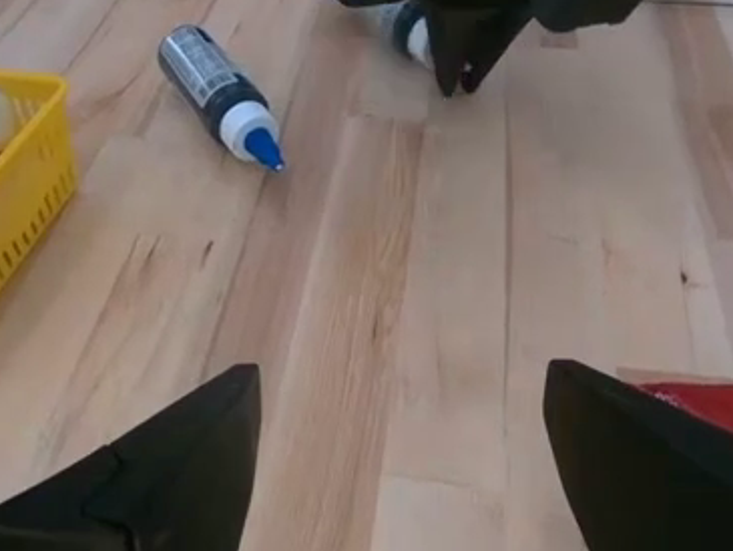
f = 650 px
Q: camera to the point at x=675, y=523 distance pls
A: 7.2 centimetres.
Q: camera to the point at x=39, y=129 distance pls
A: 28.5 centimetres.
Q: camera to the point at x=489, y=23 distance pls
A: 32.8 centimetres.
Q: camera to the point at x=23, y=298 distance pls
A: 29.3 centimetres.
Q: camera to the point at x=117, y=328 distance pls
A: 28.1 centimetres.
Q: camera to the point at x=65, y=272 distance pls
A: 30.2 centimetres.
